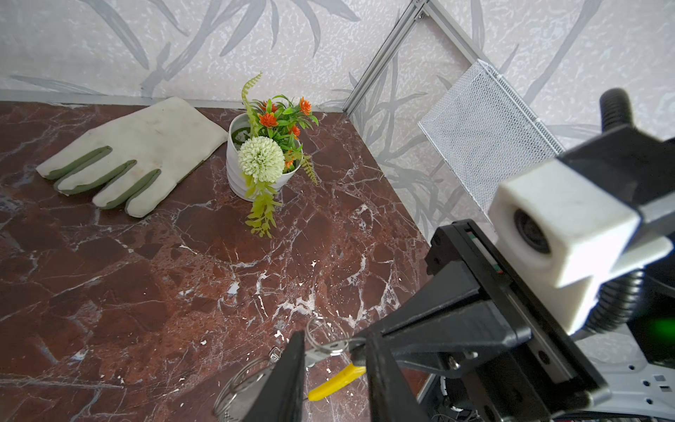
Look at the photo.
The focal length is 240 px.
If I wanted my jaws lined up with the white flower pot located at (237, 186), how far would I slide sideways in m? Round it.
left: 0.18
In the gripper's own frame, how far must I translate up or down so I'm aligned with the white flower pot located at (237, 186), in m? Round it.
down: 0.07
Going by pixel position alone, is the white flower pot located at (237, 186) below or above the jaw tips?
above
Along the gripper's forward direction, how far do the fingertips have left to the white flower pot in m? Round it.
0.35
